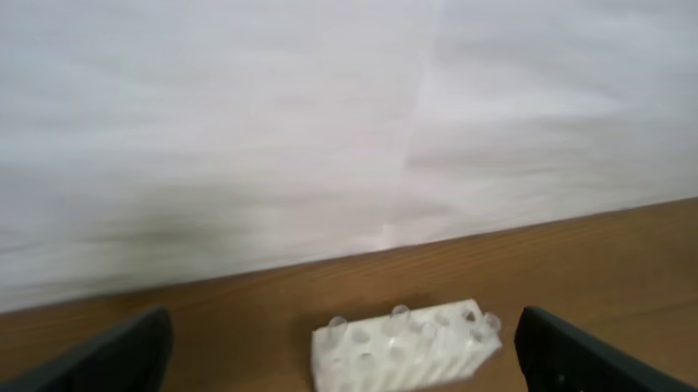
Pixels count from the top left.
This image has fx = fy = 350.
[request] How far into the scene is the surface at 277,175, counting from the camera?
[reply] Its depth is about 37.7 cm.
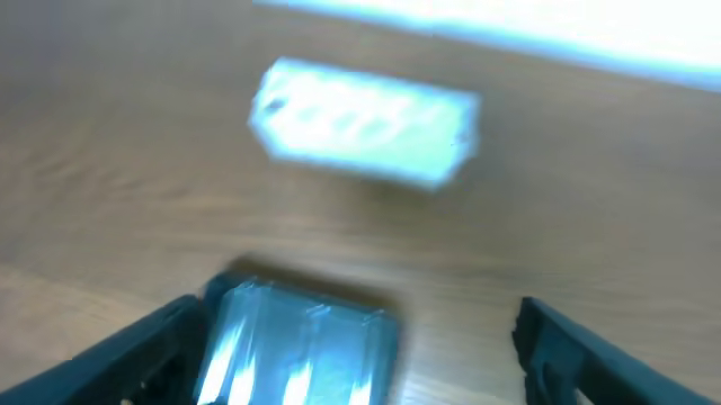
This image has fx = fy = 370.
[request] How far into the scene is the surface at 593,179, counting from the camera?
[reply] Its depth is about 38.1 cm.
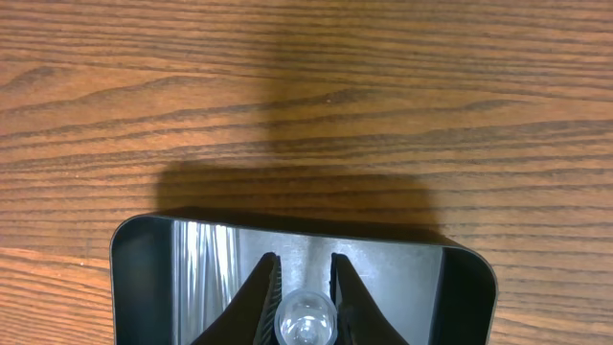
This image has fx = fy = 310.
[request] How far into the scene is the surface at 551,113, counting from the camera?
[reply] Its depth is about 16.9 cm.
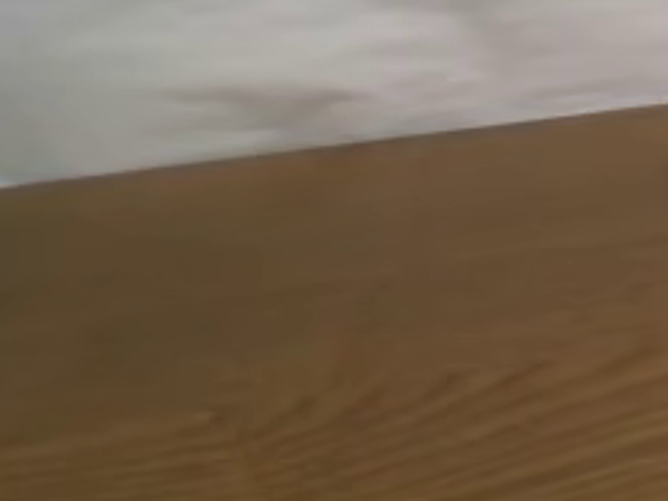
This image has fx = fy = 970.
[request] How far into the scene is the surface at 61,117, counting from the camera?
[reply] Its depth is about 64.1 cm.
